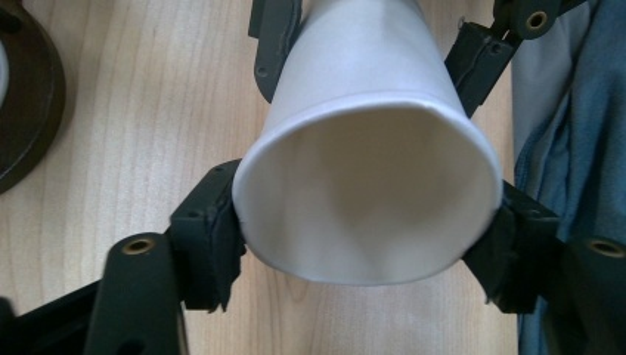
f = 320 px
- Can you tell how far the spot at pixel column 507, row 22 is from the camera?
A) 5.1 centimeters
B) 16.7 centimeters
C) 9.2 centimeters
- C
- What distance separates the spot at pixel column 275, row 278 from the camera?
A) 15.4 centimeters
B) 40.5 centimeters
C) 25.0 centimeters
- A
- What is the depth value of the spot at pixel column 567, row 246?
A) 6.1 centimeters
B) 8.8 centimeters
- A
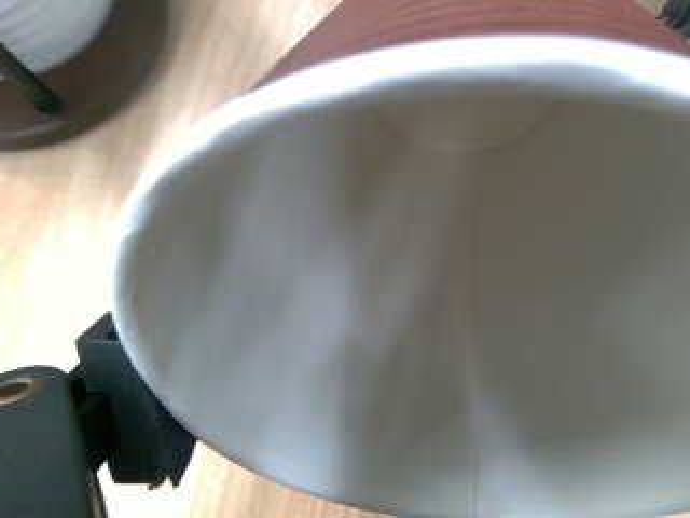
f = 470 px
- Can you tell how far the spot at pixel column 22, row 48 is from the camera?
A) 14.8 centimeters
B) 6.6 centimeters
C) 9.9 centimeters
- A
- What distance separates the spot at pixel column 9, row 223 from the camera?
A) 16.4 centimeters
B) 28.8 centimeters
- A
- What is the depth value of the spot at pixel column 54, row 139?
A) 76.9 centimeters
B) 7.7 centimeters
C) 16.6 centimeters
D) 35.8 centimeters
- C
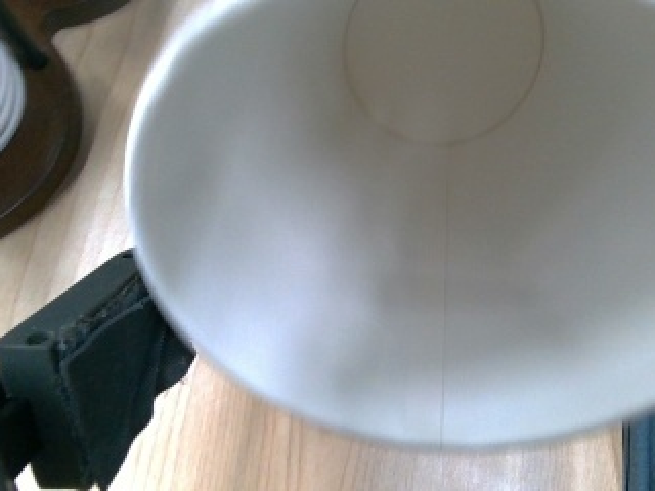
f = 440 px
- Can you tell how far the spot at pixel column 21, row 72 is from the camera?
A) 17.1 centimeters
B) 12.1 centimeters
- A
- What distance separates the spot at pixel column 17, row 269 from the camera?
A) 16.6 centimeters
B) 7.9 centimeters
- A
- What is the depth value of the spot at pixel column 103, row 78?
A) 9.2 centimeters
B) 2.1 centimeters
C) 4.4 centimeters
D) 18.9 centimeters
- D
